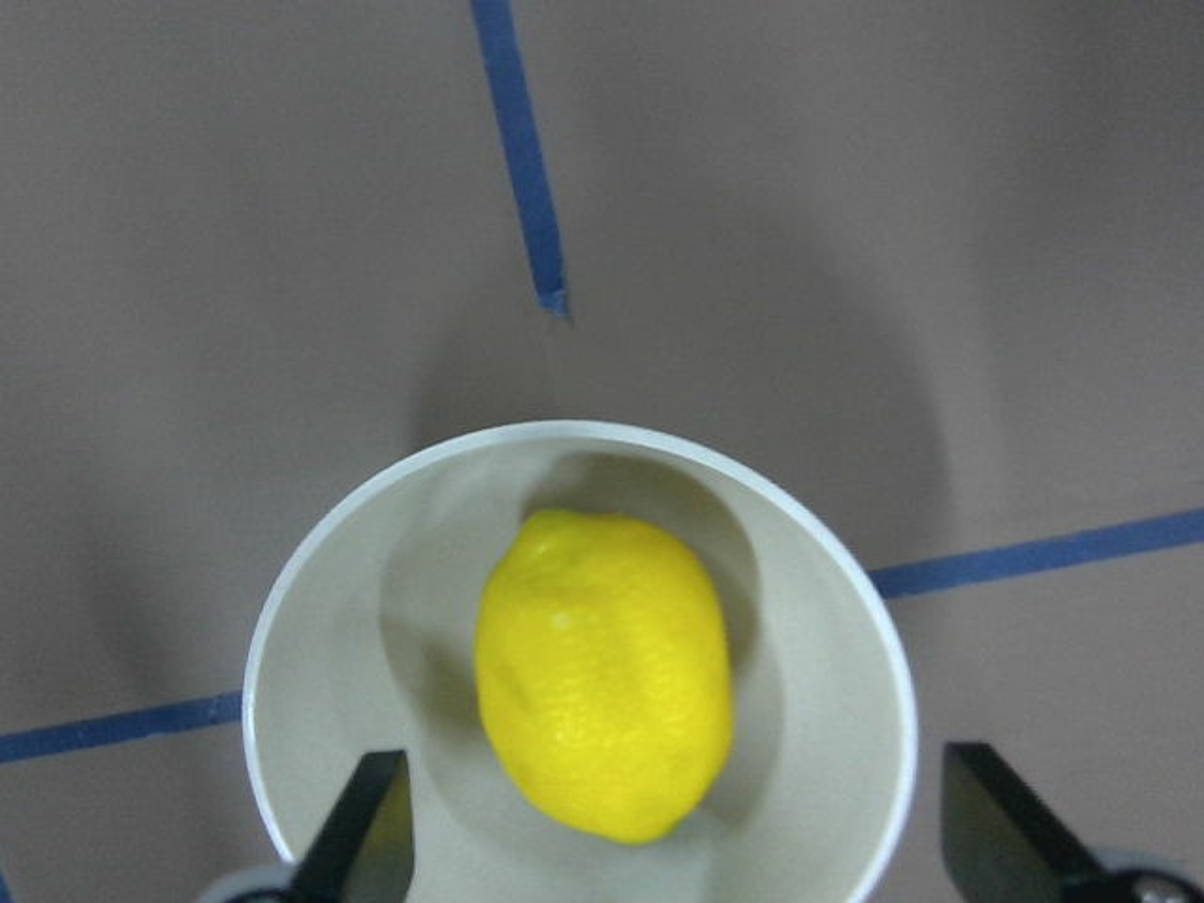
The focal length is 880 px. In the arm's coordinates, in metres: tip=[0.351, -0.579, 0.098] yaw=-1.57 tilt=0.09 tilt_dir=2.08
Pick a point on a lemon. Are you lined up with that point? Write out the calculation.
Lemon: at (604, 678)
Going straight down, the gripper lands at: (671, 673)
Gap right in the image: about -0.015 m
Gap up in the image: about 0.001 m
Image right, in the arm's axes = (cos(yaw), sin(yaw)) = (cos(-1.57), sin(-1.57)) = (0.001, -1.000)
Image up, in the arm's axes = (-sin(yaw), cos(yaw)) = (1.000, 0.001)
Move = gap right * image right + gap up * image up = -0.015 * (0.001, -1.000) + 0.001 * (1.000, 0.001) = (0.001, 0.015) m
Goal = tip + move = (0.351, -0.579) + (0.001, 0.015) = (0.352, -0.564) m
Length of the move = sqrt(0.001^2 + 0.015^2) = 0.015 m
Lined up (within 0.02 m)? 0.015 < 0.02, so yes
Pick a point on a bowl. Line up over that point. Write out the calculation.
Bowl: at (362, 648)
Going straight down, the gripper lands at: (671, 673)
Gap right in the image: about -0.082 m
Gap up in the image: about -0.004 m
Image right, in the arm's axes = (cos(yaw), sin(yaw)) = (cos(-1.57), sin(-1.57)) = (0.001, -1.000)
Image up, in the arm's axes = (-sin(yaw), cos(yaw)) = (1.000, 0.001)
Move = gap right * image right + gap up * image up = -0.082 * (0.001, -1.000) + (-0.004) * (1.000, 0.001) = (-0.004, 0.082) m
Goal = tip + move = (0.351, -0.579) + (-0.004, 0.082) = (0.347, -0.497) m
Length of the move = sqrt((-0.004)^2 + 0.082^2) = 0.082 m
Lined up before the move (within 0.02 m)? 0.082 >= 0.02, so no
